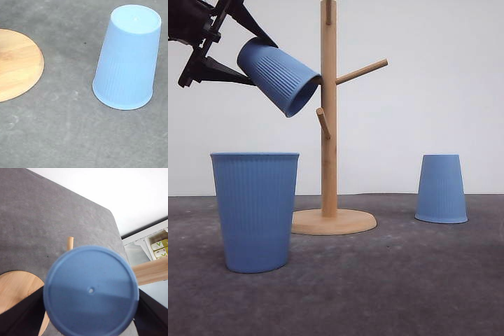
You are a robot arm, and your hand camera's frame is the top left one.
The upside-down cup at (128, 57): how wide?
7 centimetres
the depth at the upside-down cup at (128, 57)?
34 centimetres
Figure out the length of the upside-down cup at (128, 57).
13 centimetres
